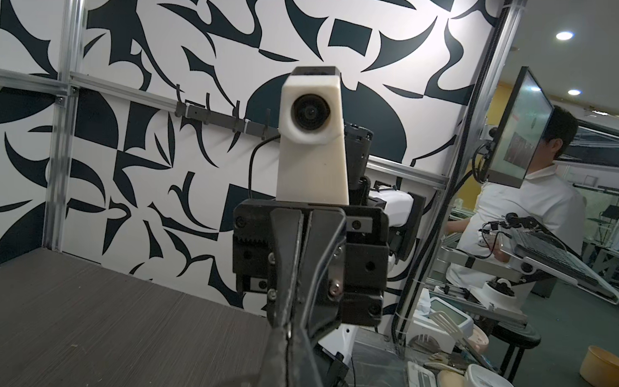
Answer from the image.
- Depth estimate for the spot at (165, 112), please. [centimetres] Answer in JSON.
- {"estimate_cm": 71.5}
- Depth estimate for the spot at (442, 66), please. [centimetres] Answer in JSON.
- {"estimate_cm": 70.3}
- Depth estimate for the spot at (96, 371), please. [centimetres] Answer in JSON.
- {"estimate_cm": 46.5}
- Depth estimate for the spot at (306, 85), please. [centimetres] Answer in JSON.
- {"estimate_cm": 14.1}
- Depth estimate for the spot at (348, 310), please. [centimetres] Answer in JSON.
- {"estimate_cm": 17.8}
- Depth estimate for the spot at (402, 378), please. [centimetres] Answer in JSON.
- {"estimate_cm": 68.7}
